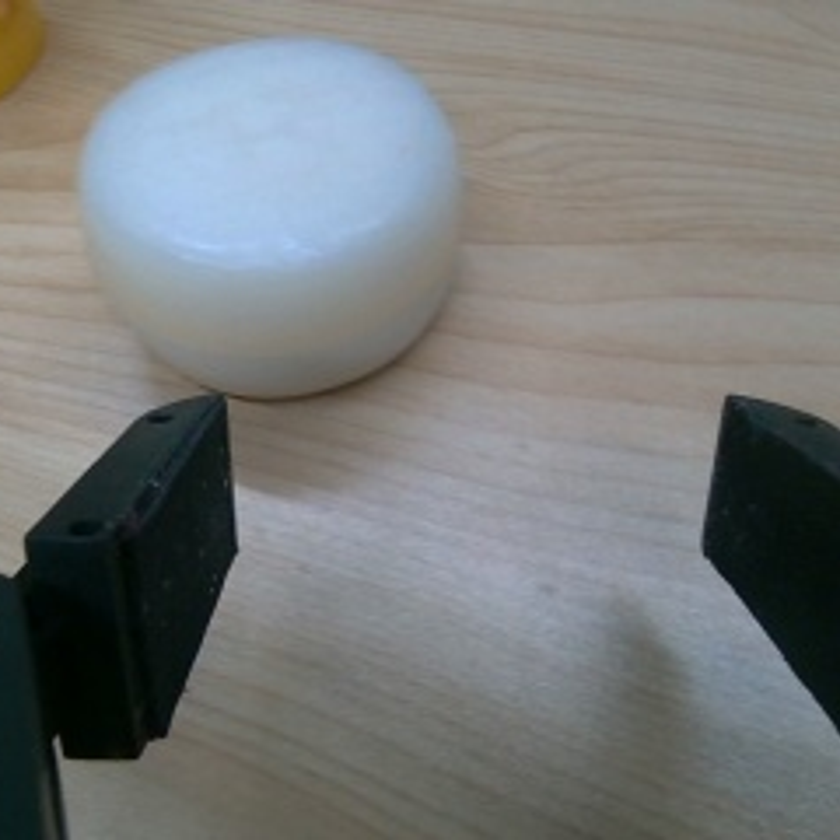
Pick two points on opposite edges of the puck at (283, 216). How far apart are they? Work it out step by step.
Physical size ≈ 6.2 cm
Endpoints: (88, 249), (461, 187)
Size in the image = √((461 − 88)² + (249 − 187)²) = 378 px
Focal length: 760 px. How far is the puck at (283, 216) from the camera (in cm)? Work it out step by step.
Distance = focal length × physical size ÷ size in the image = 760 × 6.2 ÷ 378 = 12.5 cm
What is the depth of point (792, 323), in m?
0.149
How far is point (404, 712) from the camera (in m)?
0.111
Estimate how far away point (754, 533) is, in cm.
8.4
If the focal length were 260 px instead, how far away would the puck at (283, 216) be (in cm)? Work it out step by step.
Distance = focal length × physical size ÷ size in the image = 260 × 6.2 ÷ 378 = 4.3 cm
